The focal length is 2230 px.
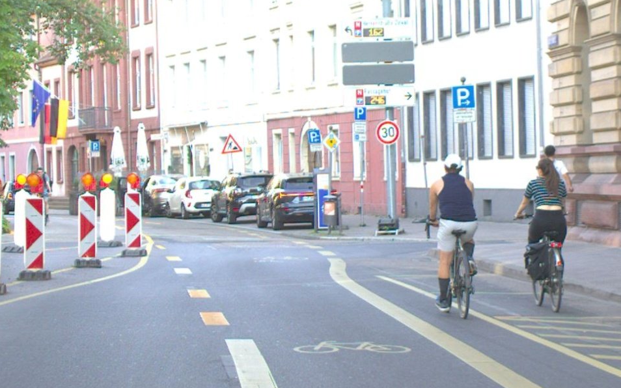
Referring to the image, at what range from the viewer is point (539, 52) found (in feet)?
188

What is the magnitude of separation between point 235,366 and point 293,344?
226 cm

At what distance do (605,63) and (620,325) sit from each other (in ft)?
61.6

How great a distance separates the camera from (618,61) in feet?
126

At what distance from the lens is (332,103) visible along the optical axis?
78870 millimetres

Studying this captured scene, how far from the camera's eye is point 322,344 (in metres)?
19.3

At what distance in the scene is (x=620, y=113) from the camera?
38584 millimetres

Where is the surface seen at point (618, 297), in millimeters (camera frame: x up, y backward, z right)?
(-1243, -27166, 3735)

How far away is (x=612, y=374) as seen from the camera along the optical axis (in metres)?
16.4

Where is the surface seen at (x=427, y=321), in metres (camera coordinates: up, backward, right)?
(-1.28, -22.41, 1.18)

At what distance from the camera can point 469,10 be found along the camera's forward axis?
209ft

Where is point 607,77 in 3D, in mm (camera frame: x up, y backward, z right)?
(2114, -40747, 5396)

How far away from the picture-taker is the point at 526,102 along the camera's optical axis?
59.1 meters

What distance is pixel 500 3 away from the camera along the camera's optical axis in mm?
60988
